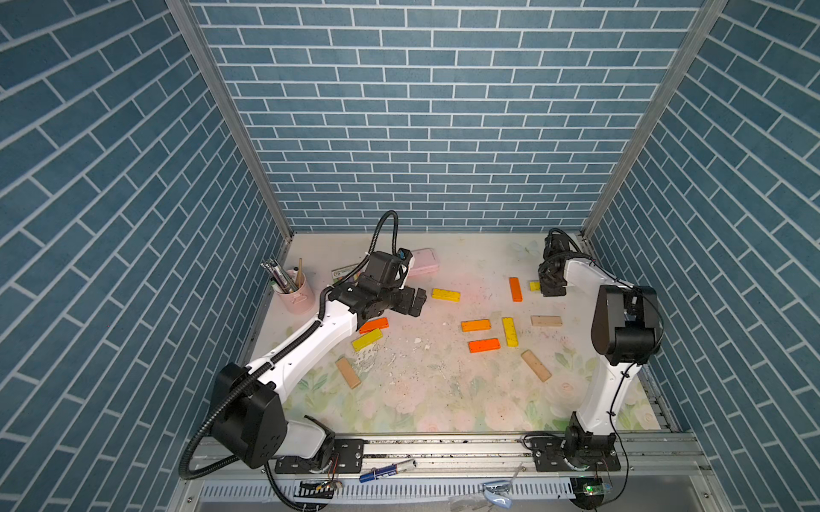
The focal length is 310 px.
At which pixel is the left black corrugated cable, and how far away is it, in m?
(274, 484), 0.707 m
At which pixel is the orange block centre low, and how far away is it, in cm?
(486, 344), 93.8 cm
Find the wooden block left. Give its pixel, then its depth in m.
(350, 377), 0.877 m
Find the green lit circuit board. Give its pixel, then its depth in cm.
(589, 492), 71.2 cm
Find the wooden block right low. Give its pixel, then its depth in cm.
(541, 372), 88.4 cm
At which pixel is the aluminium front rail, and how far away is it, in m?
(409, 468), 0.724 m
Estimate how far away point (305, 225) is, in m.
1.25
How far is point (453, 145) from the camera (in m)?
0.98
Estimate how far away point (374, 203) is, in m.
1.17
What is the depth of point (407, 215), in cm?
121.3
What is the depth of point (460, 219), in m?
1.22
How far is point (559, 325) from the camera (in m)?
0.98
